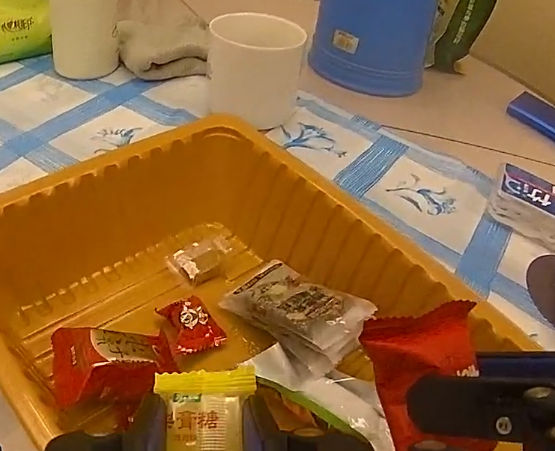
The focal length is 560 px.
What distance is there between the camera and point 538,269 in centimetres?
40.6

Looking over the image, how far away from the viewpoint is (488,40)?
103.8cm

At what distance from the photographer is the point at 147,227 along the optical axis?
1.152 feet

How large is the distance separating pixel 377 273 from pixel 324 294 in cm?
3.2

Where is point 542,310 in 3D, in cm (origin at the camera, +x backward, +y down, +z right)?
(-37.2, 5.8, 19.5)

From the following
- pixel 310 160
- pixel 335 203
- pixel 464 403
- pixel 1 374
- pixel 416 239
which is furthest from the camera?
pixel 310 160

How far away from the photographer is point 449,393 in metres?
0.159

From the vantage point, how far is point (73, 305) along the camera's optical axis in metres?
0.312

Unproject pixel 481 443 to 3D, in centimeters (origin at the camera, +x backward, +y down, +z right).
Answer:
(-17.0, 7.1, 7.1)

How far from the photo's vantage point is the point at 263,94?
1.511ft

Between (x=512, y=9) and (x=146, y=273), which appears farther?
(x=512, y=9)

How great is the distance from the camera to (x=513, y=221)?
1.421 ft

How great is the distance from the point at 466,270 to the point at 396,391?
236 millimetres

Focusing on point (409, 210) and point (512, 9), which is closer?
point (409, 210)

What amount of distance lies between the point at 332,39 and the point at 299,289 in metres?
0.352

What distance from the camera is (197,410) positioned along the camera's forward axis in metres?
0.140

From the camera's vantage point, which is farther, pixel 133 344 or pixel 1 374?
pixel 133 344

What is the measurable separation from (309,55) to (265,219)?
0.321m

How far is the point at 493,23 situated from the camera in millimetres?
1013

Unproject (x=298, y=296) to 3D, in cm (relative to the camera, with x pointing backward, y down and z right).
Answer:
(-30.4, 3.8, 1.2)

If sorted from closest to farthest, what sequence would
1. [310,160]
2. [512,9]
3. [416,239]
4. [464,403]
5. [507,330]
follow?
1. [464,403]
2. [507,330]
3. [416,239]
4. [310,160]
5. [512,9]

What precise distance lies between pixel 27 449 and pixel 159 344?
8.9cm

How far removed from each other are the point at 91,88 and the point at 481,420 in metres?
0.476
